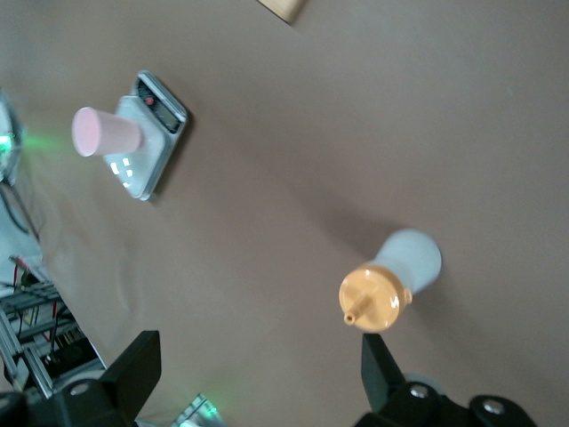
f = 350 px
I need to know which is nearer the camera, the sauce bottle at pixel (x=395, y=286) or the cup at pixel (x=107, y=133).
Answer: The sauce bottle.
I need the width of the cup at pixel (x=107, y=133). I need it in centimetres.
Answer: ~6.5 cm.
